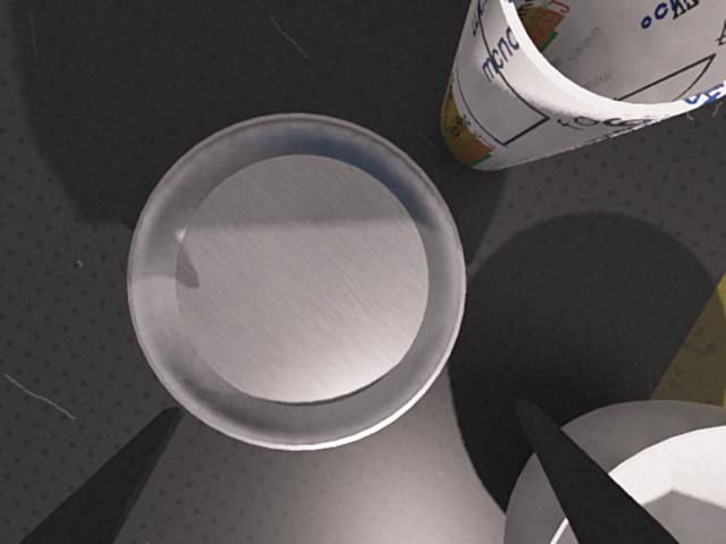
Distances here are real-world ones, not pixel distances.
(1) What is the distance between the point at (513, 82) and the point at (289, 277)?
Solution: 11 cm
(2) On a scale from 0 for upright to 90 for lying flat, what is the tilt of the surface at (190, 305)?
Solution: 90 deg
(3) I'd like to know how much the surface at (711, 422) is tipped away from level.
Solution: 90 deg
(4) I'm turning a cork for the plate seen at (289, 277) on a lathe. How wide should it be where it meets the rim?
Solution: 13 cm
